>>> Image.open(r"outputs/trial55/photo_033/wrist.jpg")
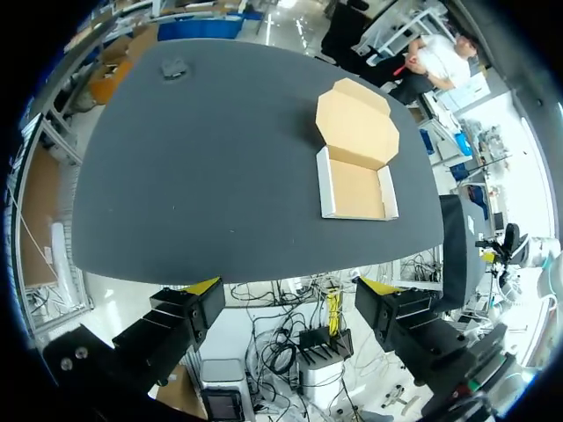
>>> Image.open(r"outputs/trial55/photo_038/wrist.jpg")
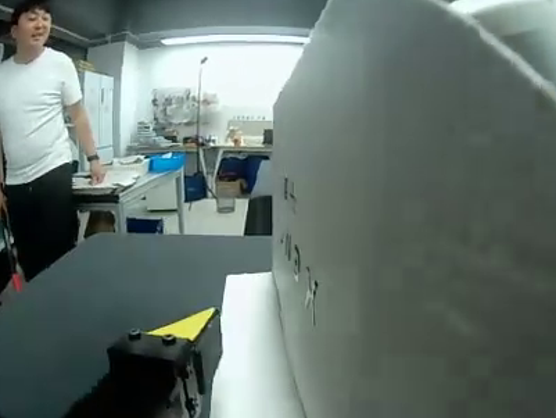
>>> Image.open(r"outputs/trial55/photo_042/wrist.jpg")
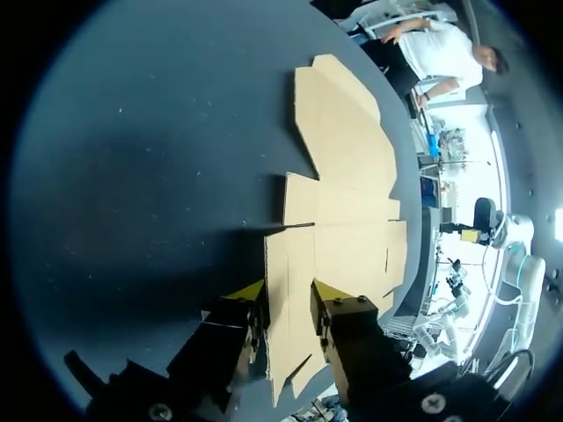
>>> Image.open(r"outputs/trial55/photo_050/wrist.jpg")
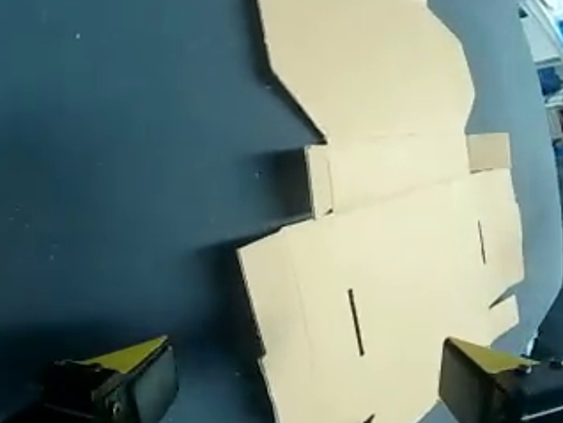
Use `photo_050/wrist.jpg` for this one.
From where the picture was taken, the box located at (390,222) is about 243 mm away.
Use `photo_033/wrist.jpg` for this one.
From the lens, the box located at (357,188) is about 419 mm away.
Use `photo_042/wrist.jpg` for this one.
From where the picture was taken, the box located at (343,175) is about 186 mm away.
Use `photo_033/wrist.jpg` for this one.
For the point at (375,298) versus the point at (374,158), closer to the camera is the point at (375,298).
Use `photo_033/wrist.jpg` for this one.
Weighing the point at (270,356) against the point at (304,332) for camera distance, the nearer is the point at (270,356).
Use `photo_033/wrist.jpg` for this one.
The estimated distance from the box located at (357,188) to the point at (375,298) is 373 mm.
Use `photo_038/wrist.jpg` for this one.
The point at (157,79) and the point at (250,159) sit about 2156 mm from each other.
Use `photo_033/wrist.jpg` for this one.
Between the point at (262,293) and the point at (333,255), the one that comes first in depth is the point at (333,255).
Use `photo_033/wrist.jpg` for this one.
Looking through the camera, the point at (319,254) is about 352 mm away.
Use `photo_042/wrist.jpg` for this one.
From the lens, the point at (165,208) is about 81 mm away.
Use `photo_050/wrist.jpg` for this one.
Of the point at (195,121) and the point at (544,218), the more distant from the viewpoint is the point at (544,218).
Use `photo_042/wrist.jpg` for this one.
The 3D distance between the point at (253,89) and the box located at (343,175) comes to 122 mm.
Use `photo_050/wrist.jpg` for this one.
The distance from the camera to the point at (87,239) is 133 mm.
